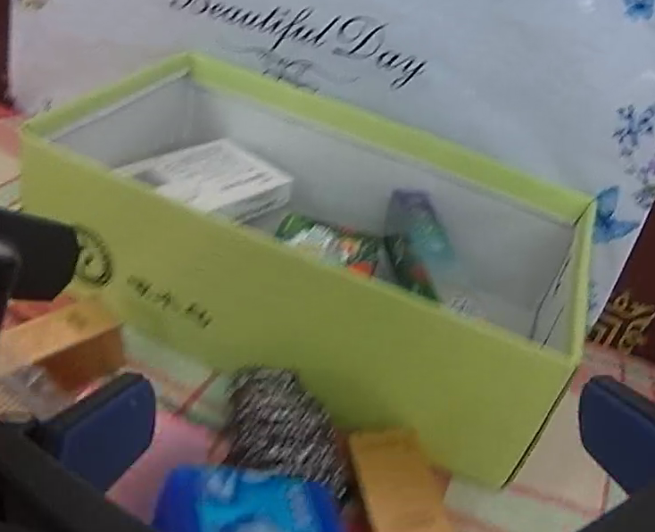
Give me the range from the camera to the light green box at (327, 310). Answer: 27.2 centimetres.
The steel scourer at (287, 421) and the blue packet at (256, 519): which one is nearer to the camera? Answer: The blue packet.
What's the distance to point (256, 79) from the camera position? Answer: 41.1 centimetres.
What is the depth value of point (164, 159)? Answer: 39.9 centimetres.
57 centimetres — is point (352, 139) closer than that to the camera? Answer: Yes.
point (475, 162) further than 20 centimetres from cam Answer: Yes.
